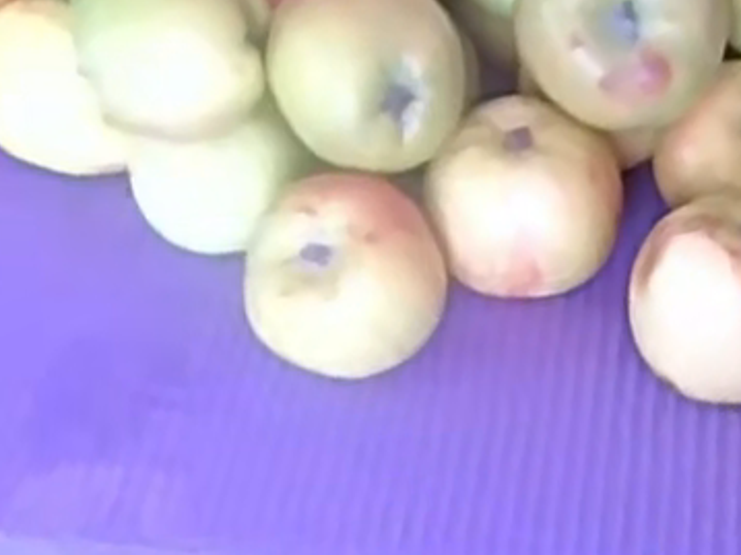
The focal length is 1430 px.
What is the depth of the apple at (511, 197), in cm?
47.5
